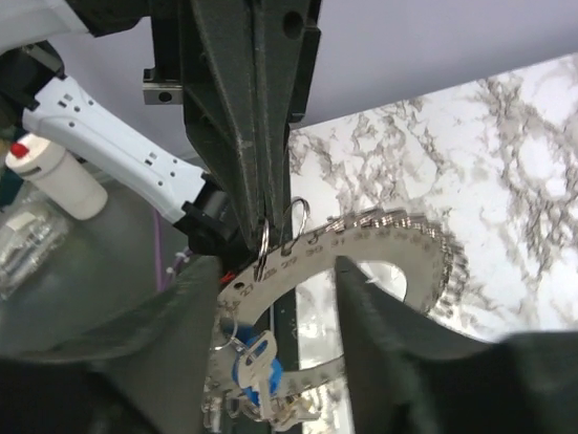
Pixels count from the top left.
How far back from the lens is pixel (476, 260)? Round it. About 0.49 m from the camera.
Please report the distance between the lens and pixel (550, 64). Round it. About 0.65 m.
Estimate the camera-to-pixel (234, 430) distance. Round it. Roughly 0.47 m.
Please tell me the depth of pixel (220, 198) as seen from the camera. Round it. It's roughly 0.50 m from the lens.
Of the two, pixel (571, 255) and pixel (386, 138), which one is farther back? Pixel (386, 138).
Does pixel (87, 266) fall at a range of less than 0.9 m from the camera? Yes
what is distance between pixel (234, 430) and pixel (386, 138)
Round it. I get 0.47 m.
